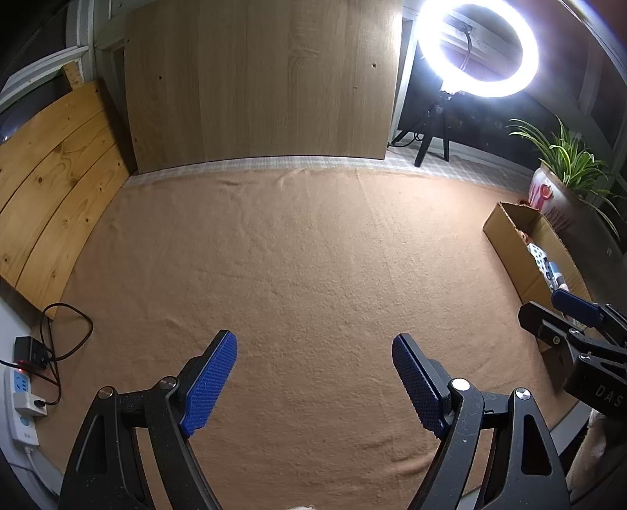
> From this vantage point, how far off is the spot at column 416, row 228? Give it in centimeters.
34.3
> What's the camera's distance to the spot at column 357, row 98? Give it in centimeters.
37.9
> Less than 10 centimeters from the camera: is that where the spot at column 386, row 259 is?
no
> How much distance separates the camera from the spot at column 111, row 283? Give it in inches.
9.7
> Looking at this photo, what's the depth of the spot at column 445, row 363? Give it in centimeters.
22.1
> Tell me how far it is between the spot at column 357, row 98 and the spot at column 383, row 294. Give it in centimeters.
37.4
